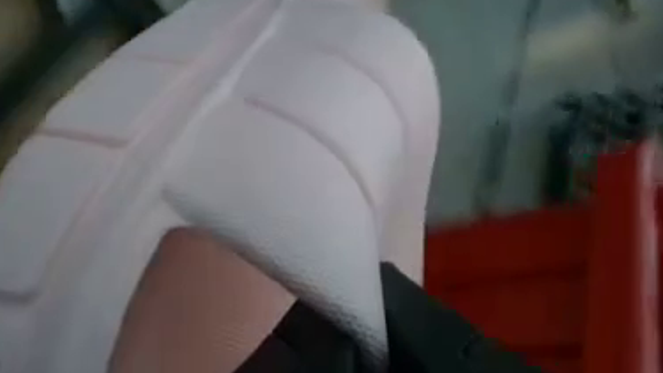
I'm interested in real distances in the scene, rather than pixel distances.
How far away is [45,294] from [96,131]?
0.03m

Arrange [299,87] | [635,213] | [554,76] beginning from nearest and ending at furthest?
[299,87] < [635,213] < [554,76]

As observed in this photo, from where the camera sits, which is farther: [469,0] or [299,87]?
[469,0]

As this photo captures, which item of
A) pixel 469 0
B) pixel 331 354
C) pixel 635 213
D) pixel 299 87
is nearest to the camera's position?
pixel 331 354

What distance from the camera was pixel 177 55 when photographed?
9.9 centimetres

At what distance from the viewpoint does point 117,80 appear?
0.09 metres

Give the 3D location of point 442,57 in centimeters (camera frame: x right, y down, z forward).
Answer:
(48.8, -57.0, 256.7)

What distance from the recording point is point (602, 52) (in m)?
4.45

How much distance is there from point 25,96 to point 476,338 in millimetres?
229

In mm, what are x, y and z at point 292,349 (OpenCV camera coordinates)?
(-5, 20, 69)

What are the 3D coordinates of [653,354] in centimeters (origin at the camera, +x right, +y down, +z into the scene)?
(9.2, 4.8, 16.7)

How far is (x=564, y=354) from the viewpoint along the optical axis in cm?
18.2

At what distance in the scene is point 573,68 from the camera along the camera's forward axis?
3.90 meters

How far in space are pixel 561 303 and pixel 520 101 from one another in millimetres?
3131

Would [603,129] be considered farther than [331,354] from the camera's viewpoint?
Yes

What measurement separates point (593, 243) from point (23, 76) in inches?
9.12

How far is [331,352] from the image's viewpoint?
6.9 centimetres

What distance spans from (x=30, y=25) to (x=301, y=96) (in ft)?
0.68

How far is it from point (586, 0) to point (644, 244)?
4.82 metres

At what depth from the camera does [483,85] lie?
2828mm

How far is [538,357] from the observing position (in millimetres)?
188

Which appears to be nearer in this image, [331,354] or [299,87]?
[331,354]

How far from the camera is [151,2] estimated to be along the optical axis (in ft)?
0.96
